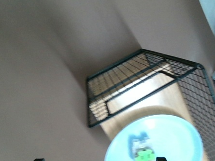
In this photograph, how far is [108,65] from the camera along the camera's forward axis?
0.459m

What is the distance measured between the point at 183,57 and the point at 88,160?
0.382 m

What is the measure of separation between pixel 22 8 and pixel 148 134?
365 millimetres

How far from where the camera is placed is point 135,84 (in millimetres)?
273

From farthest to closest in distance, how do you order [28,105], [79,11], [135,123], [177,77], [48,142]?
[48,142] → [28,105] → [79,11] → [135,123] → [177,77]

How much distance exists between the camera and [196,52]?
18.70 inches

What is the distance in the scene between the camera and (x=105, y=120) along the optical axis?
0.228 meters

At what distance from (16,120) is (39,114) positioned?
0.195 feet

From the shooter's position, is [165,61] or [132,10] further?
[132,10]

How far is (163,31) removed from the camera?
45.3cm

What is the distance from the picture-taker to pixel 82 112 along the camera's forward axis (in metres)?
0.482

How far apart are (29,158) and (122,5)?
1.494 feet

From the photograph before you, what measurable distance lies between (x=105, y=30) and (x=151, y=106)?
8.39 inches

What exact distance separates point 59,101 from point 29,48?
141mm

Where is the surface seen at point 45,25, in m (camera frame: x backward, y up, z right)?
(-0.422, 0.120, -0.136)

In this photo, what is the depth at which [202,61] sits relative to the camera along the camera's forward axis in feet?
1.584

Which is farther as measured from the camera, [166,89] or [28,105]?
[28,105]

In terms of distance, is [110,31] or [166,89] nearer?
[166,89]

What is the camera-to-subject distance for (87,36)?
1.434 ft

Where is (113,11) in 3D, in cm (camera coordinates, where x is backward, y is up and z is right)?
(-43.0, 15.7, 1.3)

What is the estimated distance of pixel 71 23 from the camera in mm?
427

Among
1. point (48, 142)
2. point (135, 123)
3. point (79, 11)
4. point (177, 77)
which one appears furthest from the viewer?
point (48, 142)

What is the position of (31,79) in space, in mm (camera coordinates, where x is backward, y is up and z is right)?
(-447, 2, -178)
